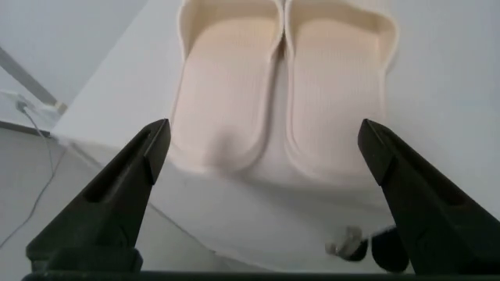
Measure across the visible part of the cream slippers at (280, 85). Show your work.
Physical size ≈ 17.4 cm
Edge pixels: (182, 78), (384, 94)
Size in pixels = √((384 - 182)² + (94 - 78)²) = 203 px
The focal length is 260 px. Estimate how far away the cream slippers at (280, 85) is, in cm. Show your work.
Distance from the camera = focal length · physical size / size in pixels = 260 · 17.4 / 203 = 22.3 cm
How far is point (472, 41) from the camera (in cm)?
25.8
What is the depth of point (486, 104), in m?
0.215
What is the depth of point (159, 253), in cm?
99.3
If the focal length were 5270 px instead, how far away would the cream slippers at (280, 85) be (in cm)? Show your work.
Distance from the camera = focal length · physical size / size in pixels = 5270 · 17.4 / 203 = 451.7 cm
